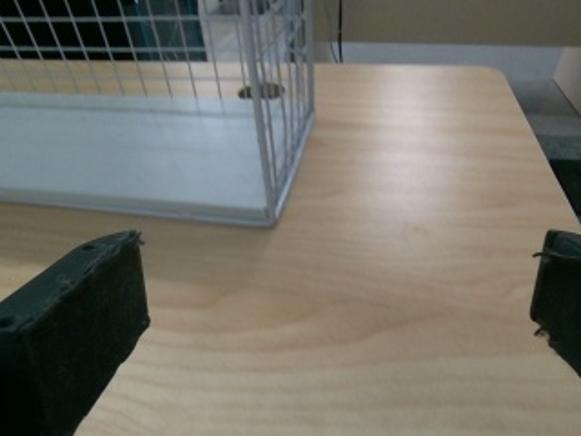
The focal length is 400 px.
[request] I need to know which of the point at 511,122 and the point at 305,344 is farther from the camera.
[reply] the point at 511,122
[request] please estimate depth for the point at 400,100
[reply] 37.4 cm
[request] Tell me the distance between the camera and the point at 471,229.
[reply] 23.5 cm
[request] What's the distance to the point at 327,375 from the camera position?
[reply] 17.5 cm
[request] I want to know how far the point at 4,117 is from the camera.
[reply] 37.6 cm
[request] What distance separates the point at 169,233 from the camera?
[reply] 25.8 cm
